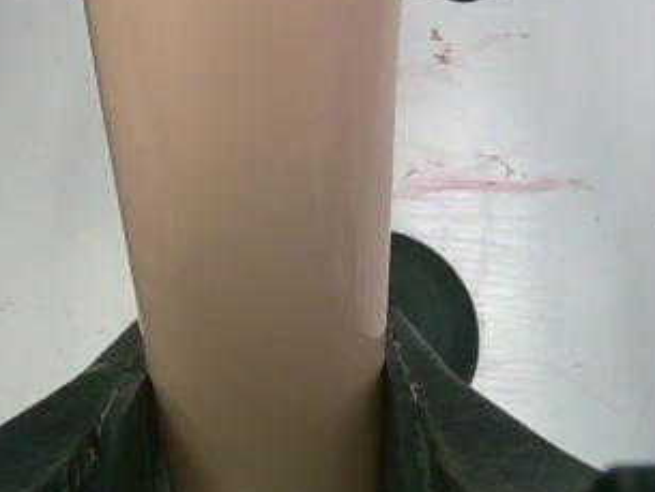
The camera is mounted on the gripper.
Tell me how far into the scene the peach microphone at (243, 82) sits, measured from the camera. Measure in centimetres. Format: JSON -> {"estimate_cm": 7.8}
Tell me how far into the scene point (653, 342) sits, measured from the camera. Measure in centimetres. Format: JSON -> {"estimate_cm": 41.2}
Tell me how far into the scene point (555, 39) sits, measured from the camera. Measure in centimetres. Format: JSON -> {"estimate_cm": 47.2}
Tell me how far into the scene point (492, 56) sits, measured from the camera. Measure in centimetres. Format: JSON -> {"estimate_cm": 47.2}
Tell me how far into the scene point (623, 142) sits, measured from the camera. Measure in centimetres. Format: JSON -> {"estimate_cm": 44.7}
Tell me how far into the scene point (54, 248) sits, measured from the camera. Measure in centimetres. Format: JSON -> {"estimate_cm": 45.8}
